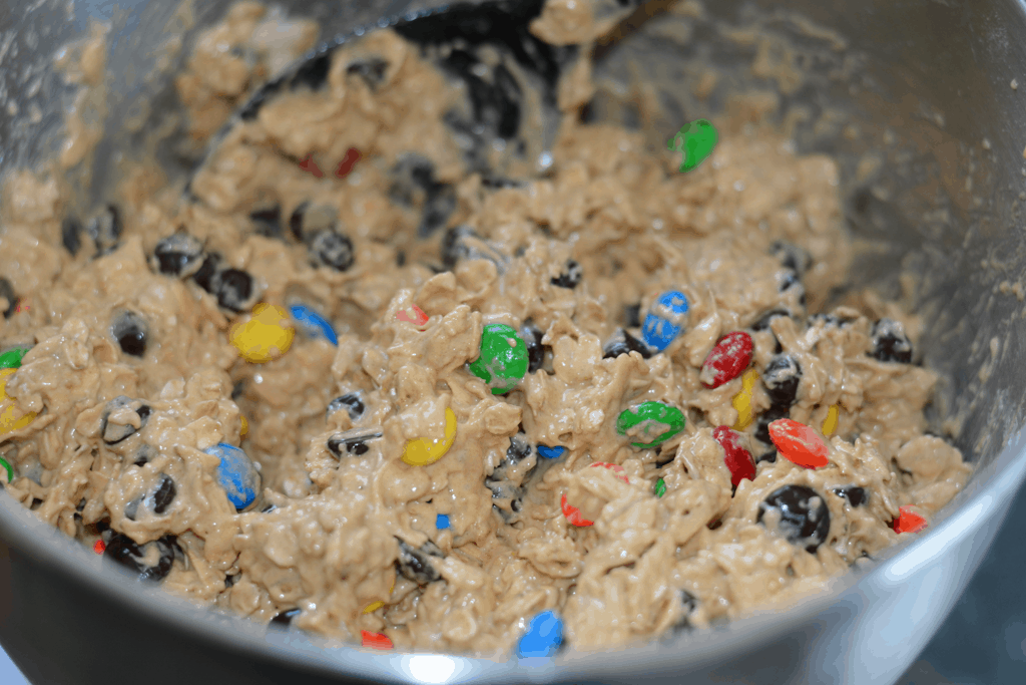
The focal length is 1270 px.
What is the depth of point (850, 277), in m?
0.277
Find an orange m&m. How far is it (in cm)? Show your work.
Pixel: (800, 443)
Edge pixels: (770, 424), (829, 462)
Apparent size = √((829 - 770)² + (462 - 424)²) = 70 px
Real size ≈ 1.3 cm
Depth = focal length · real size / apparent size = 1270 · 1.3 / 70 = 23.6 cm
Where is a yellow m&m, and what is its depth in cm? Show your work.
Pixel: (264, 334)
Edge pixels: (237, 349), (291, 317)
Apparent size = √((291 - 237)² + (349 - 317)²) = 63 px
Real size ≈ 1.3 cm
Depth = focal length · real size / apparent size = 1270 · 1.3 / 63 = 26.2 cm
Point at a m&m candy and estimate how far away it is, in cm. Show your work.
Pixel: (650, 423)
Edge pixels: (616, 426), (684, 420)
Apparent size = √((684 - 616)² + (426 - 420)²) = 68 px
Real size ≈ 1.3 cm
Depth = focal length · real size / apparent size = 1270 · 1.3 / 68 = 24.3 cm
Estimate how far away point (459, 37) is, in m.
0.281
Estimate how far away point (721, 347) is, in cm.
25.2
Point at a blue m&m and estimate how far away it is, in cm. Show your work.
Pixel: (236, 474)
Edge pixels: (221, 442), (249, 504)
Apparent size = √((249 - 221)² + (504 - 442)²) = 68 px
Real size ≈ 1.2 cm
Depth = focal length · real size / apparent size = 1270 · 1.2 / 68 = 22.4 cm
